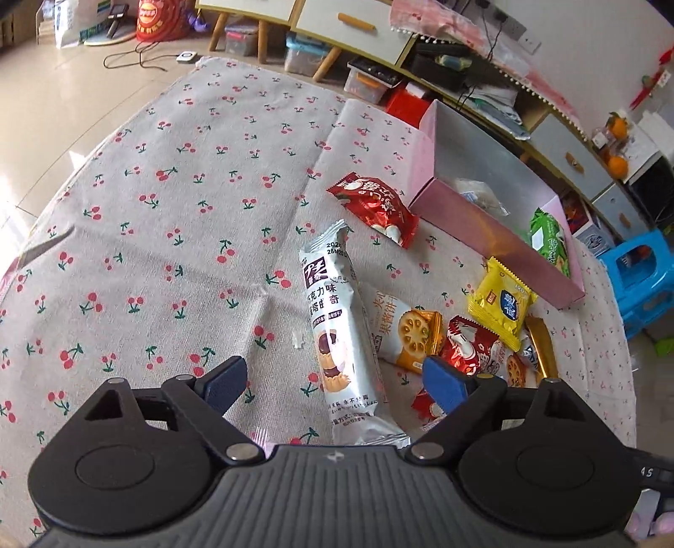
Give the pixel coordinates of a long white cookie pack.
(x=337, y=332)

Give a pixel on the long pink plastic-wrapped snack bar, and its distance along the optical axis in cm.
No long pink plastic-wrapped snack bar in view, so I can't say.

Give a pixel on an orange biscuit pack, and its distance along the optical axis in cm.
(x=406, y=332), 20.4 cm

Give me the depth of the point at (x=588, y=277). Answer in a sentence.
It's 40.8 cm away.

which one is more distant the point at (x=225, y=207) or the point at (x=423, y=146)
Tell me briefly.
Farther: the point at (x=423, y=146)

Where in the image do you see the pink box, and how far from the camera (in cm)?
(x=485, y=218), 25.8 cm

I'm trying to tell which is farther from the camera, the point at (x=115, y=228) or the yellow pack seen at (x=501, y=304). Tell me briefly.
The yellow pack seen at (x=501, y=304).

